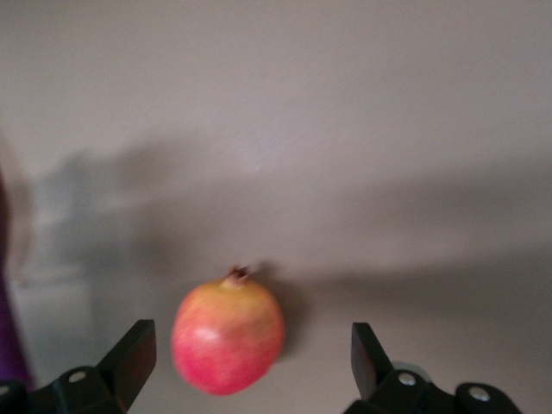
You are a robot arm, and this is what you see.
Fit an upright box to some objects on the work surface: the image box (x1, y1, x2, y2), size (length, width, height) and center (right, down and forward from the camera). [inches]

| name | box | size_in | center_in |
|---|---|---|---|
| red pomegranate | [172, 267, 285, 395] | [2.8, 2.7, 2.7] | [-1.0, 3.2, 9.3] |

